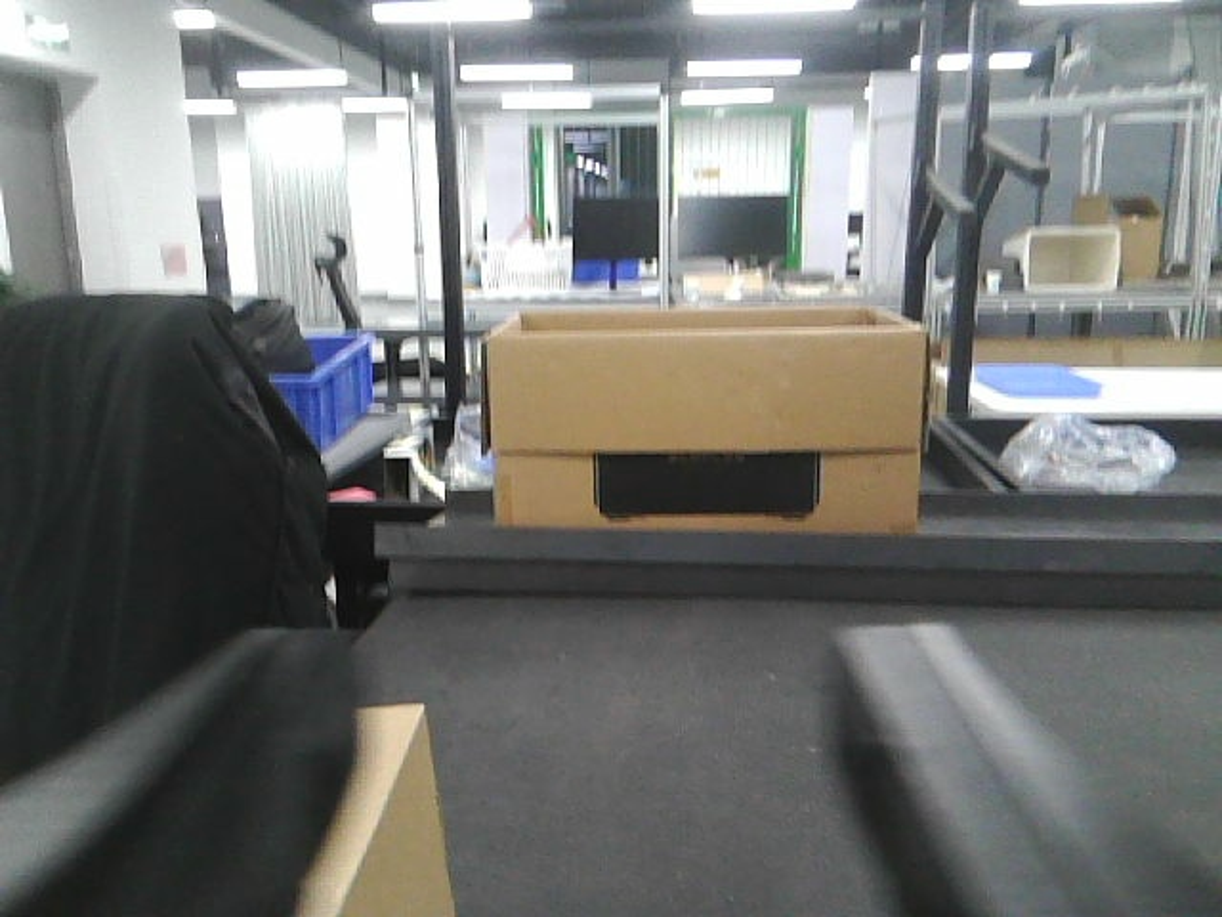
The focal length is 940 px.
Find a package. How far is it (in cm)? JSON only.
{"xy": [1062, 449], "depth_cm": 166.8}
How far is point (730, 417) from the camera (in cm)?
98.4
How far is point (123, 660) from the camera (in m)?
1.048
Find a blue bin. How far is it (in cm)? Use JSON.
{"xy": [329, 400], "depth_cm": 169.4}
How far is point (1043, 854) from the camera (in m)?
0.061
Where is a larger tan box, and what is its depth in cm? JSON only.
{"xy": [722, 419], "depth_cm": 98.5}
